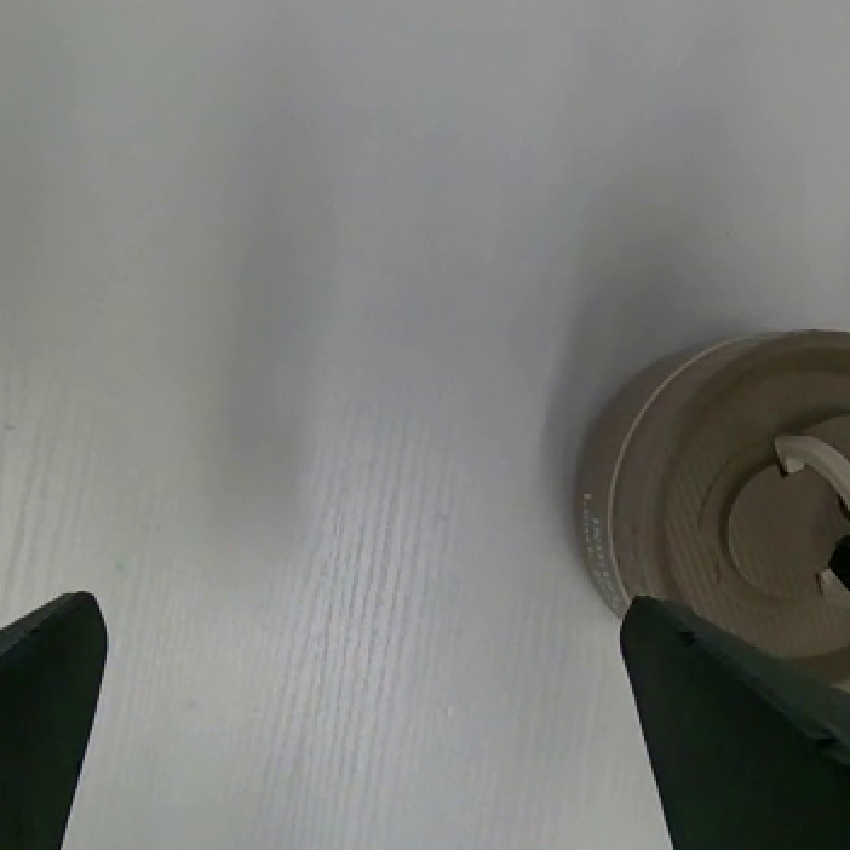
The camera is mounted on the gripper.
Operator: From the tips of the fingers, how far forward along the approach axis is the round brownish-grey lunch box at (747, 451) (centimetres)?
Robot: The fingertips would come level with the round brownish-grey lunch box at (747, 451) after a forward move of 11.5 cm.
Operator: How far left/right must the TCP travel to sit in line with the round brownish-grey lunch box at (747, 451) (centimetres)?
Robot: The left-right offset of the round brownish-grey lunch box at (747, 451) with respect to the end effector is 11.1 cm to the right.
